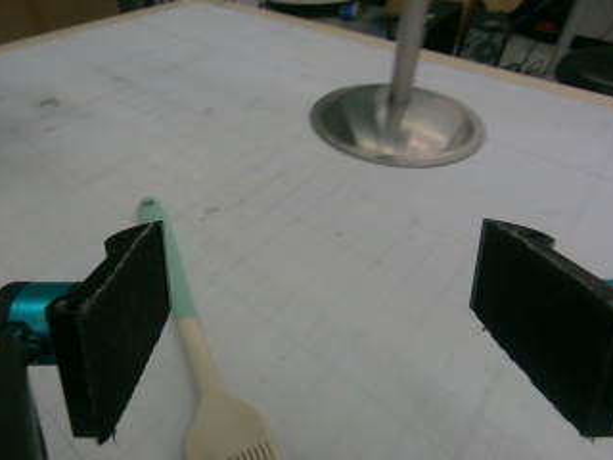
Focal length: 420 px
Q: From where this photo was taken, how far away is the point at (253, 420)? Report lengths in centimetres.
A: 17.1
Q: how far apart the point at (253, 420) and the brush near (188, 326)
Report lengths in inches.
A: 2.3
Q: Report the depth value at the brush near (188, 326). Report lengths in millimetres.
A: 203
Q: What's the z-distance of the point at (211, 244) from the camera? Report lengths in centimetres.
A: 24.7
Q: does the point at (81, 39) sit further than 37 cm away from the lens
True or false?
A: True
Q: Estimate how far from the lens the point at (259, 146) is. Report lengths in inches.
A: 13.1
